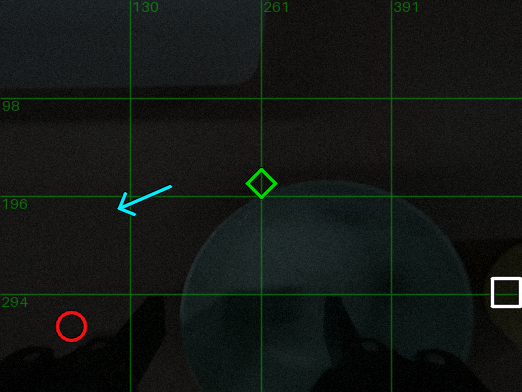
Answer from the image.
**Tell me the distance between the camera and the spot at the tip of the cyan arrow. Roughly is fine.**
Roughly 17 centimetres.

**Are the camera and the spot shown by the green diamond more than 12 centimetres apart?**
Yes.

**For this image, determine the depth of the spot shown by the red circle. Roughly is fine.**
That's 18 centimetres.

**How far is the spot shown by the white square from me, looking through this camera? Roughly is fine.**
About 16 centimetres.

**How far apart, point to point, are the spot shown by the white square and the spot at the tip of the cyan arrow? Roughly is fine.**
Approximately 20 centimetres.

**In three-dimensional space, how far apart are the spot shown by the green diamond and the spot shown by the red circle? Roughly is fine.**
approx 13 centimetres

